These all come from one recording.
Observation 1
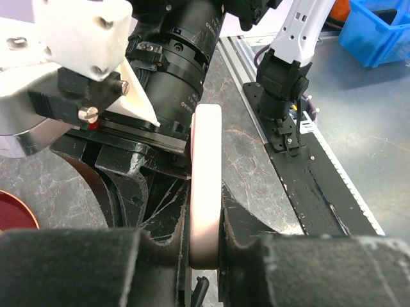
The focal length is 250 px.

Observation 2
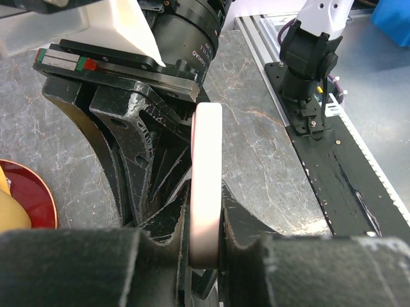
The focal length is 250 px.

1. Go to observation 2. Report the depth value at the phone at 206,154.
about 0.104 m
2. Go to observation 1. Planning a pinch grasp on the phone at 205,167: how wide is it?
about 0.012 m
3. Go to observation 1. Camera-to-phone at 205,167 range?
about 0.103 m
